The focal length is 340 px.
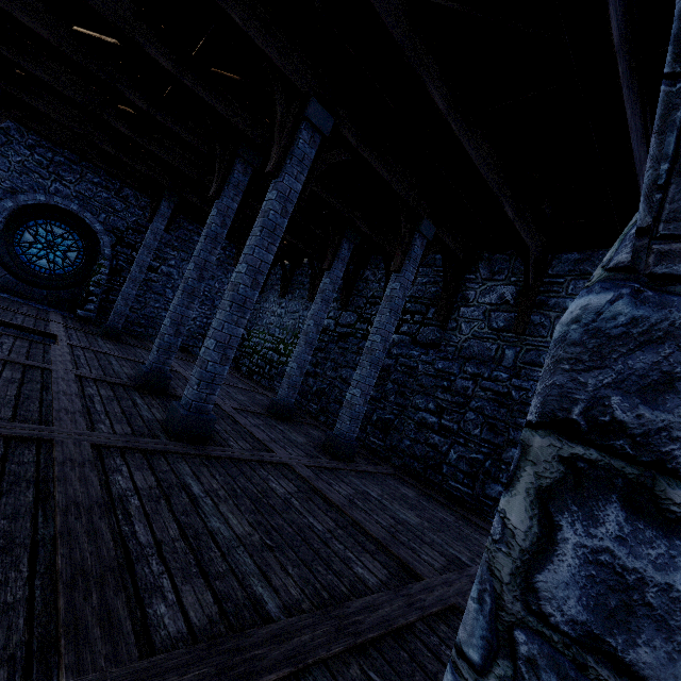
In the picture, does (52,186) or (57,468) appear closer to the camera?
(57,468)

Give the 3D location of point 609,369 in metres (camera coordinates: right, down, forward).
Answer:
(0.85, 0.09, 1.08)

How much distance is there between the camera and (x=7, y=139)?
11.0 meters

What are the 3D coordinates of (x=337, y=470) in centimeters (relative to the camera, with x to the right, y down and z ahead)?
(-5, 235, 613)

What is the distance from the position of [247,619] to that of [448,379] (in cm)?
680

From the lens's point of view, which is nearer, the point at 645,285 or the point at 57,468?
the point at 645,285

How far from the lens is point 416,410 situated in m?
8.40

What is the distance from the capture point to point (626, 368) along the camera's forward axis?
3.46ft

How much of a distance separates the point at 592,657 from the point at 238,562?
2478 mm

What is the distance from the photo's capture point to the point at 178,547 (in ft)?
8.52

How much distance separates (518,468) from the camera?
122 cm

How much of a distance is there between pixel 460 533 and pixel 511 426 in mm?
2594

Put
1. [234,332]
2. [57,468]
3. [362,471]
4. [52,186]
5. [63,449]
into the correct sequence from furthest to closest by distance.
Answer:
1. [52,186]
2. [362,471]
3. [234,332]
4. [63,449]
5. [57,468]

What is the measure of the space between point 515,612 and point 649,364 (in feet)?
2.83

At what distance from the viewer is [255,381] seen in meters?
14.6

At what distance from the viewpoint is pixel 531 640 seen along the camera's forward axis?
1005 mm

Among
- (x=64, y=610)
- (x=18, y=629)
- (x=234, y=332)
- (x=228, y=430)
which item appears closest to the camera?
(x=18, y=629)

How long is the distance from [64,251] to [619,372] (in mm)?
17178

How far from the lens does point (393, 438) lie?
848 cm

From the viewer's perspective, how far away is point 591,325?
3.84ft

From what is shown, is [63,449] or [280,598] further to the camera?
[63,449]

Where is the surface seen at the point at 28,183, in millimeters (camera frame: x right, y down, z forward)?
(-10512, -5283, 11461)

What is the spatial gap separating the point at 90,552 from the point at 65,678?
0.84 metres
